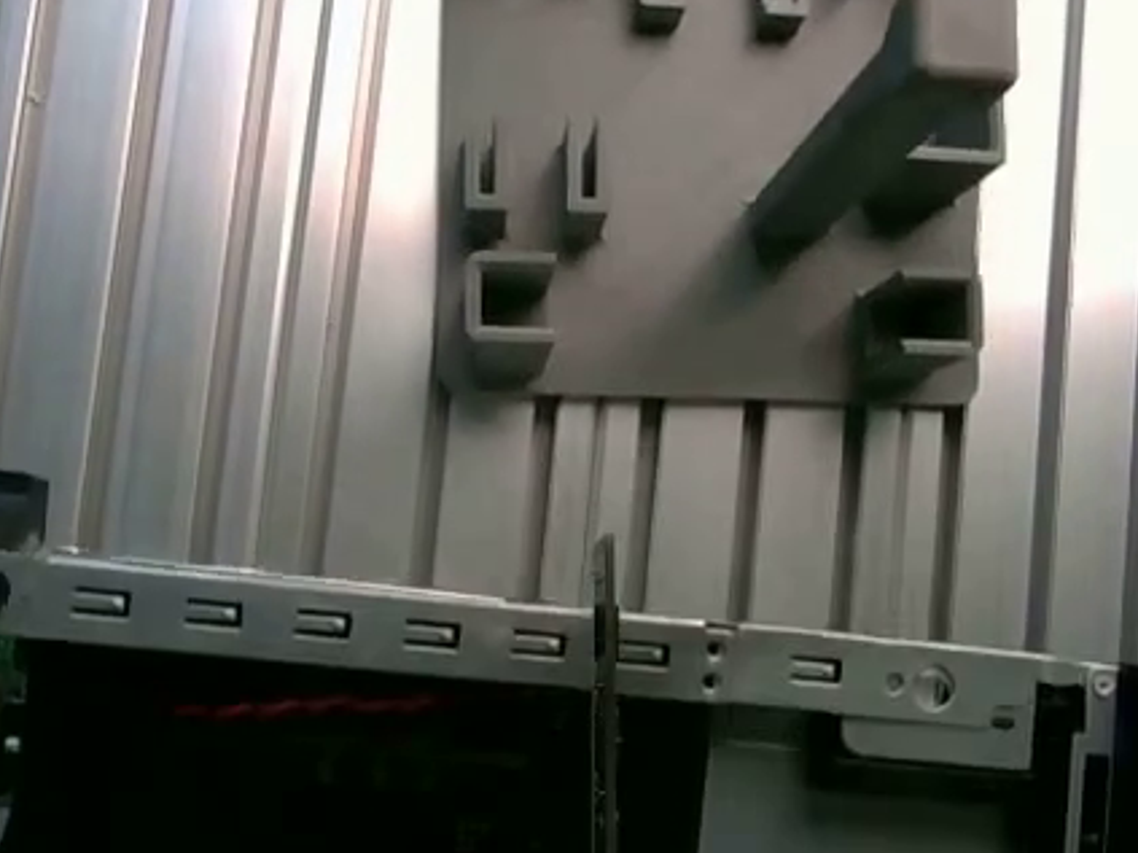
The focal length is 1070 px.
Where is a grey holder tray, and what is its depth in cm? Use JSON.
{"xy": [722, 122], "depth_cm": 40.4}
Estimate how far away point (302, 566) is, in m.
0.385
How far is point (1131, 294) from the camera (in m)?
0.423
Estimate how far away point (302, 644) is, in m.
0.216
